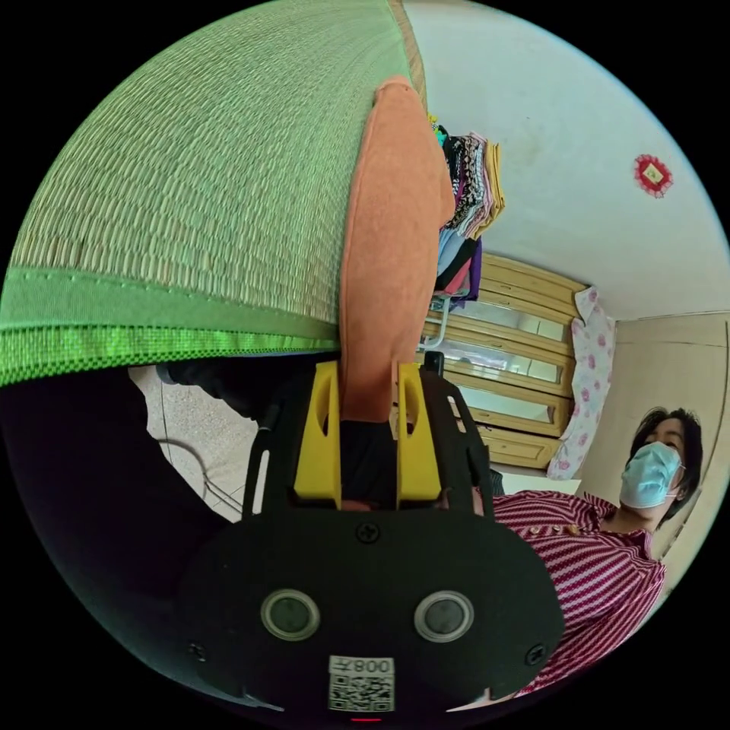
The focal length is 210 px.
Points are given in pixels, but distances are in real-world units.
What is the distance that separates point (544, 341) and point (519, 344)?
0.967 ft

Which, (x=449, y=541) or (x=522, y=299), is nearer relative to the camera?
(x=449, y=541)

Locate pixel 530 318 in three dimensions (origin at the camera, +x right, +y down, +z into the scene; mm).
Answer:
(1649, -530, 1772)

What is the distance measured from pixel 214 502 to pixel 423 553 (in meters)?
1.25

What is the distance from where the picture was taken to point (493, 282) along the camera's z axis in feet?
5.91

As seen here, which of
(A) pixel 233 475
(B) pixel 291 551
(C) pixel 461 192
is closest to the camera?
(B) pixel 291 551

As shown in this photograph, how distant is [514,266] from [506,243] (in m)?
0.28

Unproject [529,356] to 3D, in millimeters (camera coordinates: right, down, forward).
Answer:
(1638, -141, 1809)

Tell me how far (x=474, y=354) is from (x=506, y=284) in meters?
0.79

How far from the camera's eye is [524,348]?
181.9 cm

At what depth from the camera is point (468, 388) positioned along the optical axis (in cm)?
202.7

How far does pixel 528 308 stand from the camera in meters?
1.73

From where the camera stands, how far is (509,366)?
1904 millimetres

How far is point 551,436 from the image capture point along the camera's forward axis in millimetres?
1714

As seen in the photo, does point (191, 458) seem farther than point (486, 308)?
No

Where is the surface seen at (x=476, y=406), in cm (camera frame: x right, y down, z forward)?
(110.0, 37.2, 200.7)

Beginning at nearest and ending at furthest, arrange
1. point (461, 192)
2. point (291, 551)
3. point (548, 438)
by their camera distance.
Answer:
point (291, 551)
point (461, 192)
point (548, 438)

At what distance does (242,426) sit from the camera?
3.086ft

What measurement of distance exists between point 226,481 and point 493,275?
8.734 ft

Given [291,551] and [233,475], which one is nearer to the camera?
[291,551]

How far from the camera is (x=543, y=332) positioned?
1.74 meters

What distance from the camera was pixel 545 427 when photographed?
1.72 m

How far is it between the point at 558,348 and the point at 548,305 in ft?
1.52
